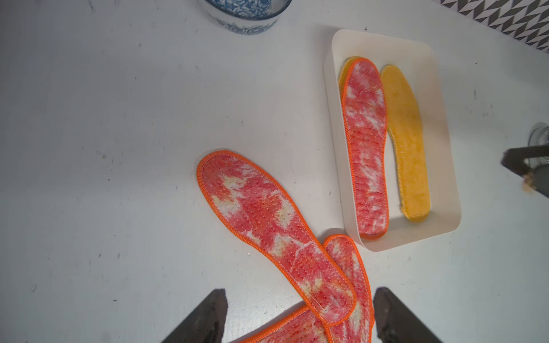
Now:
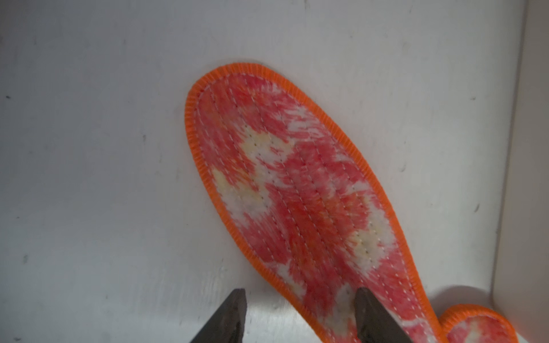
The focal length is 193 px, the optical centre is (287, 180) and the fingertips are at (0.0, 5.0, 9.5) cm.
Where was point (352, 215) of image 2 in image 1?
[275, 204]
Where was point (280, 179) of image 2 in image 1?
[242, 195]
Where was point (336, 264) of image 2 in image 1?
[272, 226]
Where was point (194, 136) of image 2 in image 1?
[202, 183]
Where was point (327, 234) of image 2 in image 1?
[266, 214]
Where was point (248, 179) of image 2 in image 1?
[228, 197]
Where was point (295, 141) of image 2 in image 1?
[246, 178]
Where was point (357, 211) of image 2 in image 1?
[277, 202]
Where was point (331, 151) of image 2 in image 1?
[262, 180]
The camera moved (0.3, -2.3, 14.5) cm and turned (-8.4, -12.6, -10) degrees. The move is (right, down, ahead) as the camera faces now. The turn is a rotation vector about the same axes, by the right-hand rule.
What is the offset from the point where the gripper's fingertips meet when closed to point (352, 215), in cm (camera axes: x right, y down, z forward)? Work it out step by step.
Same point in image 1: (275, 204)
Lens distortion: small
Without the rotation = (275, 204) rotated by (8.4, 12.6, 10) degrees = (316, 177)
Shift in y = 177 - 215 = -38 px
Pixels from centre = 177 - 180 = -3 px
Depth = (focal length × move down - pixels from centre × move ahead) / shift = (193 × (-2.3) - (-3) × 14.5) / (-38) = (-443.9 - (-43.5)) / (-38) = -400.4 / (-38) = 10.5 cm
Right of the camera = (x - centre x) × depth / focal length = (352 - 287) × 10.5 / 193 = 3.5 cm
Down from the camera = (y - centre y) × depth / focal length = (215 - 180) × 10.5 / 193 = 1.9 cm
Offset = (right, down, depth) - fingertips = (3.5, 1.9, 10.5) - (0.0, 5.0, 9.5) = (3.5, -3.1, 1.0) cm
Is that point where the fingertips would close? no
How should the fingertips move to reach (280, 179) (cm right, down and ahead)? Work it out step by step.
Same point in image 1: (242, 195)
Lens distortion: small, but non-square pixels can throw off triangulation
Depth by eye ≈ 10.4 cm
Right of the camera = (x - centre x) × depth / focal length = (280 - 287) × 10.4 / 193 = -0.4 cm
Down from the camera = (y - centre y) × depth / focal length = (179 - 180) × 10.4 / 193 = -0.1 cm
Offset = (right, down, depth) - fingertips = (-0.4, -0.1, 10.4) - (0.0, 5.0, 9.5) = (-0.4, -5.1, 0.9) cm
Is that point where the fingertips would close? no
